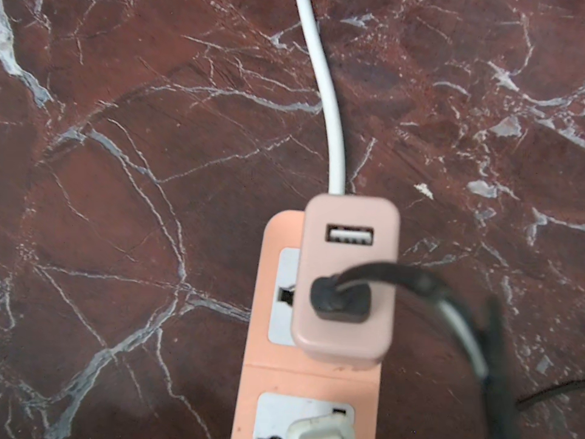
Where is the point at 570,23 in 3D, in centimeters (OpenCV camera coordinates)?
(13.9, -9.0, 20.3)

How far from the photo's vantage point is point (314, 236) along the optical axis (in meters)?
0.108

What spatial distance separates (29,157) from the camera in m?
0.229

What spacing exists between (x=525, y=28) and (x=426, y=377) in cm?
16.8

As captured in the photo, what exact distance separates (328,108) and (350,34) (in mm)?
48

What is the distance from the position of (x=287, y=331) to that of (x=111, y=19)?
0.201 m

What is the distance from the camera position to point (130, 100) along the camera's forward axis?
231 mm

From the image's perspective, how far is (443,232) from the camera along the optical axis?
0.179 m

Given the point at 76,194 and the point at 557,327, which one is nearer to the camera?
the point at 557,327

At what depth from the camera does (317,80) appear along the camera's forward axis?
20.9 centimetres

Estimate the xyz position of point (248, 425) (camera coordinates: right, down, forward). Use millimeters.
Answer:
(-15, 67, 137)

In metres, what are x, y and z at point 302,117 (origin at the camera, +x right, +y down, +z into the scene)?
(0.006, -0.046, 0.211)

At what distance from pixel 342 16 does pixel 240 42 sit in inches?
2.19

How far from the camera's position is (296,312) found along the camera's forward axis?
0.102 m

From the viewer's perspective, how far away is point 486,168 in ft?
0.607

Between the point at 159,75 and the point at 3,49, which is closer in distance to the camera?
the point at 159,75

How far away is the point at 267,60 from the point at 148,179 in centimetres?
8.3

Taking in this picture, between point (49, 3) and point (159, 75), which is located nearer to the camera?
point (159, 75)

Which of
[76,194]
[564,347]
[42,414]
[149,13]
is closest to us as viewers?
[564,347]

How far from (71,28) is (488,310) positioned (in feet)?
0.854

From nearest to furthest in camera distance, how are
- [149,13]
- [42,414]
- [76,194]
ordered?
[42,414] < [76,194] < [149,13]

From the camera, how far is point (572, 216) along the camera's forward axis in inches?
6.74

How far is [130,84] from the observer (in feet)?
0.769
